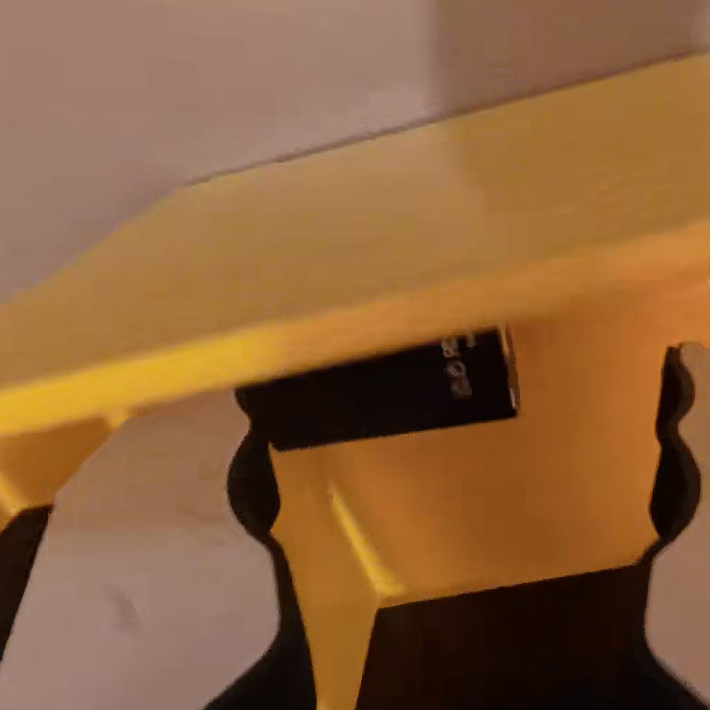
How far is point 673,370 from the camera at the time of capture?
11.0 centimetres

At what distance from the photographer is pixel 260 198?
0.417 ft

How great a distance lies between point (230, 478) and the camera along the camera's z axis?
0.095 m

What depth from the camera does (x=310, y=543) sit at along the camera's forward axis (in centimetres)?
18.7

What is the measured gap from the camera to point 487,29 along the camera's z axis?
142mm

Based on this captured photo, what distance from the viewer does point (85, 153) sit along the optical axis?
0.169 meters

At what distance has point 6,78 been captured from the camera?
0.539 ft

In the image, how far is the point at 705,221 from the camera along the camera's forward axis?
0.172ft
